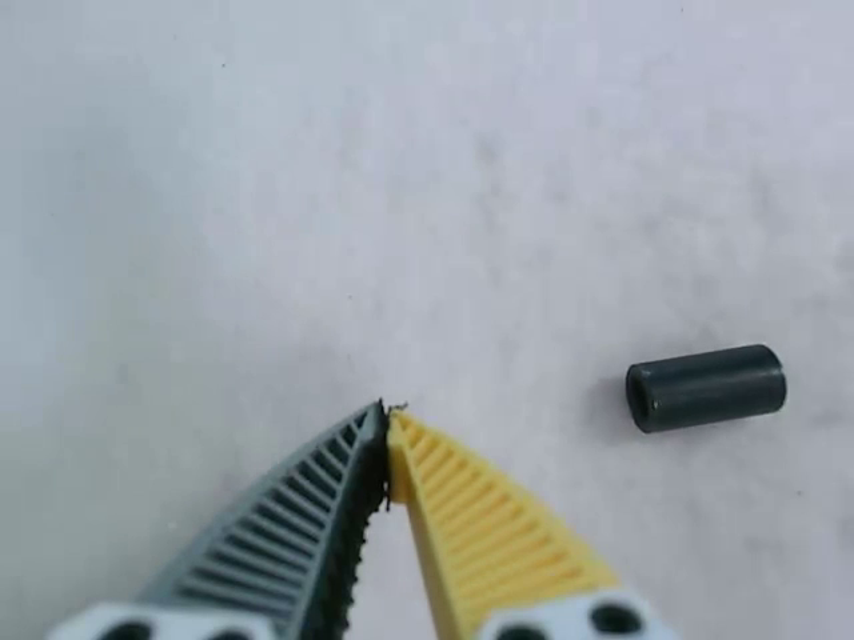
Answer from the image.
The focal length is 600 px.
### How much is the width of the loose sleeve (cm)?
1.8

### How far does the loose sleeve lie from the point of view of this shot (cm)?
15.4

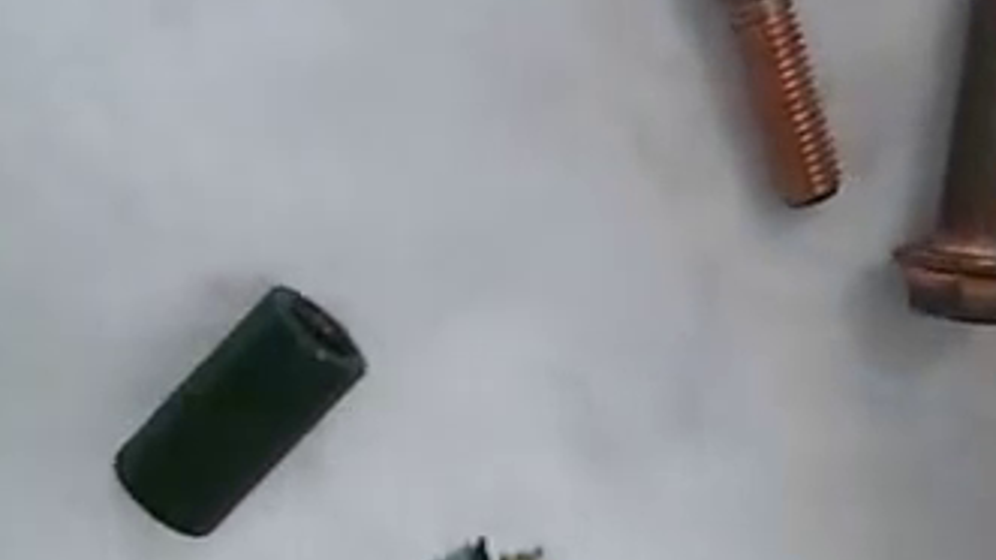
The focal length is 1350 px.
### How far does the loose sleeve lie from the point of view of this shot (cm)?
19.3

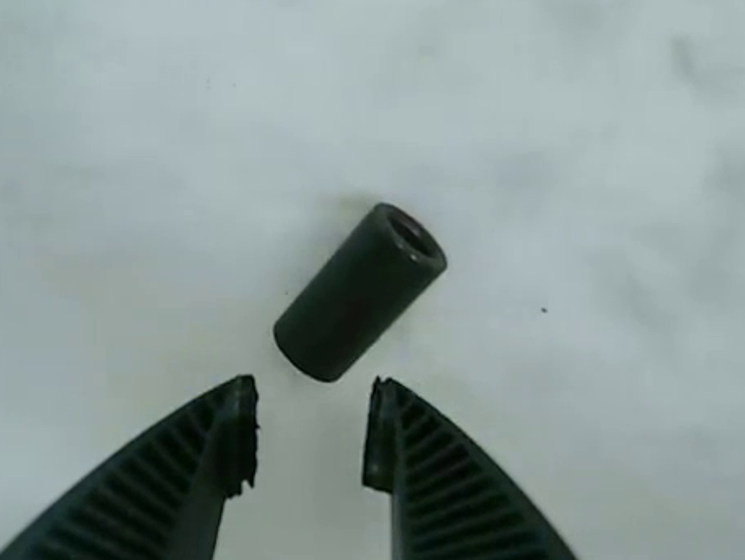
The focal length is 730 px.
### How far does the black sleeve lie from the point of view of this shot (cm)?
15.1

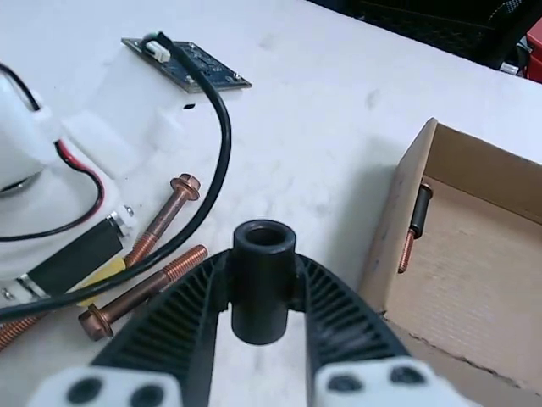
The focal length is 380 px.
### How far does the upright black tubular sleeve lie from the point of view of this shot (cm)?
11.9

